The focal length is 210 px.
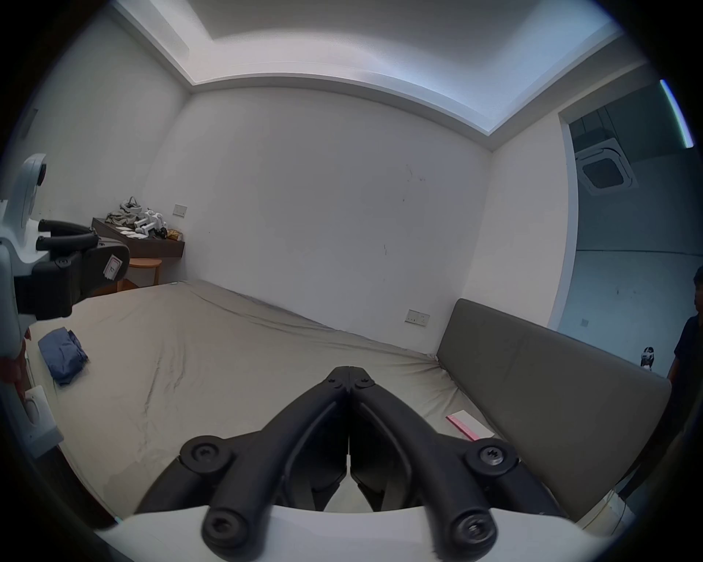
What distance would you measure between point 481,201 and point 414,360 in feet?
4.401

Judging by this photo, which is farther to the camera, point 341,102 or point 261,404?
point 341,102

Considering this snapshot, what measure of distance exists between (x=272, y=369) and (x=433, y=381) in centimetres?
87.1

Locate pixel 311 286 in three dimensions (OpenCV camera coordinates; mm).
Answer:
(-279, 37, 1437)

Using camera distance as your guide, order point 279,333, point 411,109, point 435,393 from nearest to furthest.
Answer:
point 435,393
point 279,333
point 411,109

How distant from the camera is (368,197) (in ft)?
4.547

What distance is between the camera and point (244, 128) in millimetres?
1304

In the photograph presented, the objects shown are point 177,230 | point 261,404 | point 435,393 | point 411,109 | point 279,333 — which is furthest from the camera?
point 177,230

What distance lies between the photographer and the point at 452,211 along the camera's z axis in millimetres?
1399

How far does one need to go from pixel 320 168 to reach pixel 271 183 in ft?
1.232

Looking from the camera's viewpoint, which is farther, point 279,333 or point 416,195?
point 416,195

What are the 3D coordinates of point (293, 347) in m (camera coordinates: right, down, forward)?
(-0.293, 0.333, 0.981)

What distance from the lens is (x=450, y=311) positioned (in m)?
1.467

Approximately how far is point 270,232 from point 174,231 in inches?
35.55

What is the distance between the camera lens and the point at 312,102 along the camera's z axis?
1294mm

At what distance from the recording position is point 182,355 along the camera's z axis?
56.3cm

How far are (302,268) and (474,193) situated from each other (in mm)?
1464

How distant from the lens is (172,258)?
139.3cm

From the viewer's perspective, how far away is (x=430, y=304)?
57.44 inches

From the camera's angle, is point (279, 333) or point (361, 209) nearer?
point (279, 333)

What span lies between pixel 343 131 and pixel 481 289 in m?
1.531

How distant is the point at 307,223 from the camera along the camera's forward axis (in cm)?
139.7

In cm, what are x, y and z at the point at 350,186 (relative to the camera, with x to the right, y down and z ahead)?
(-0.8, -67.1, 137.7)
